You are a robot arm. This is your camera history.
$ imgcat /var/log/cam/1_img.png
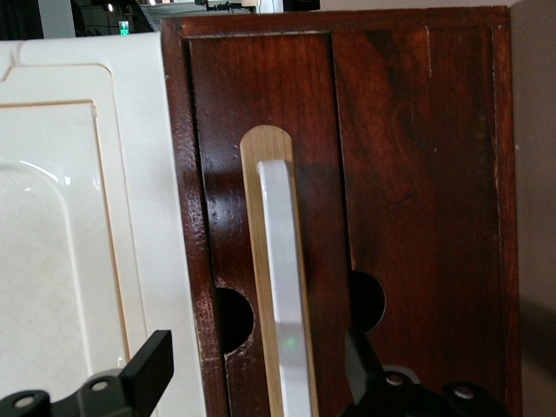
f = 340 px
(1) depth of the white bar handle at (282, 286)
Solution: 0.166 m
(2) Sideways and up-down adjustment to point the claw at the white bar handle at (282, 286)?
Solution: 0.013 m to the right; 0.015 m up
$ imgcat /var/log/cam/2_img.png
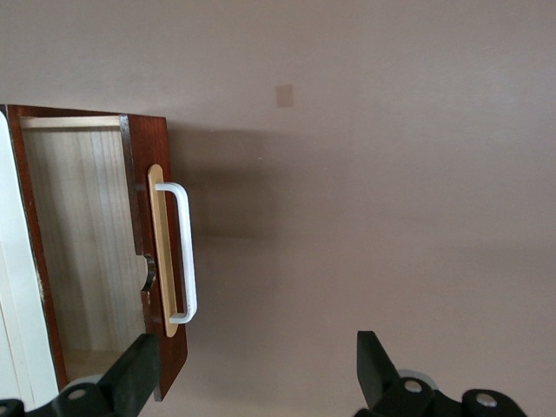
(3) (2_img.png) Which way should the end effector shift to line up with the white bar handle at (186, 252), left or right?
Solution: Left
